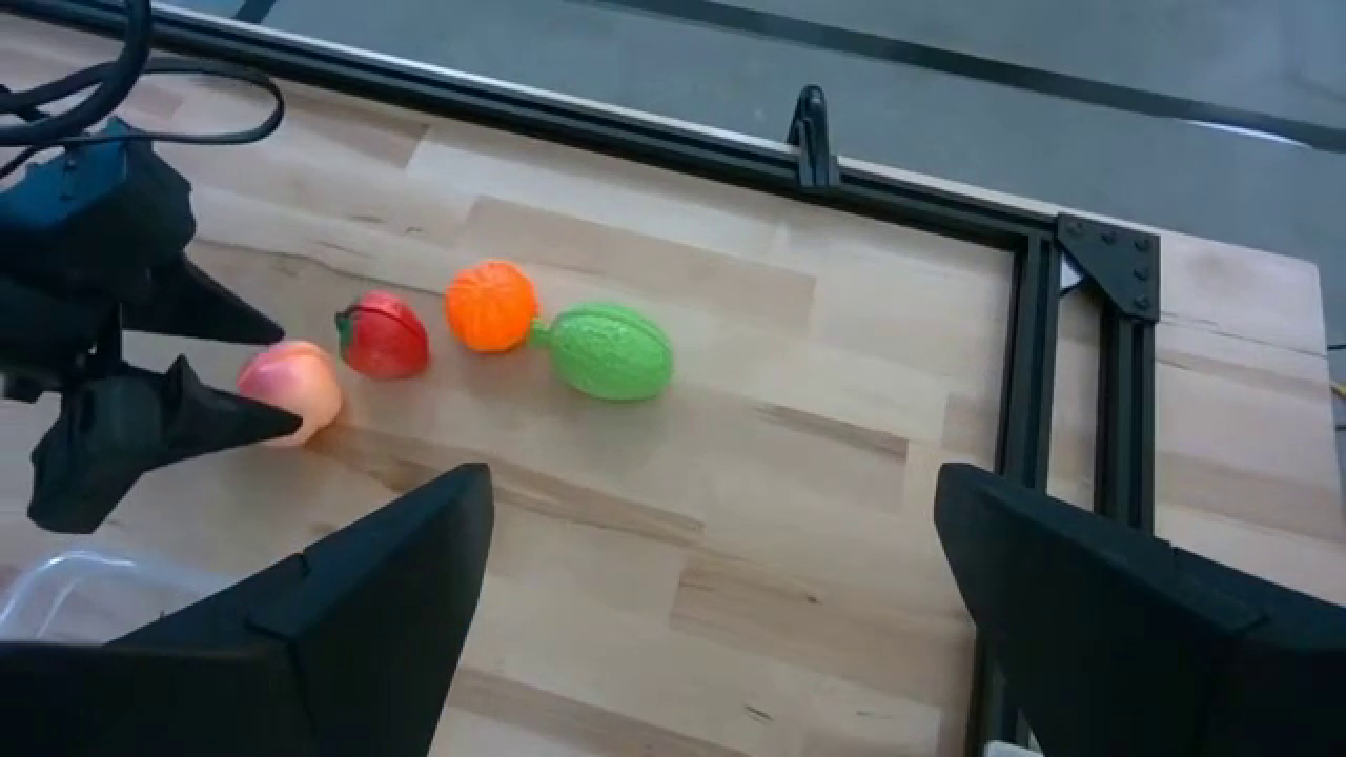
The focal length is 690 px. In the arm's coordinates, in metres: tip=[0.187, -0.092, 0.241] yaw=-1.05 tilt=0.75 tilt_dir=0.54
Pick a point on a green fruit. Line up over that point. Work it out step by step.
Green fruit: at (613, 350)
Going straight down, the gripper lands at: (701, 606)
Offset right in the picture ≈ -0.045 m
Offset up in the picture ≈ 0.125 m
Picture right, in the arm's axes = (cos(yaw), sin(yaw)) = (cos(-1.05), sin(-1.05)) = (0.498, -0.867)
Picture up, in the arm's axes = (-sin(yaw), cos(yaw)) = (0.867, 0.498)
Move = offset right · picture right + offset up · picture up = -0.045 · (0.498, -0.867) + 0.125 · (0.867, 0.498) = (0.086, 0.101) m
Goal = tip + move = (0.187, -0.092) + (0.086, 0.101) = (0.273, 0.009) m
Distance to move = √(0.086² + 0.101²) = 0.133 m
Already lined up (within 0.02 m)? 0.133 ≥ 0.02, so no
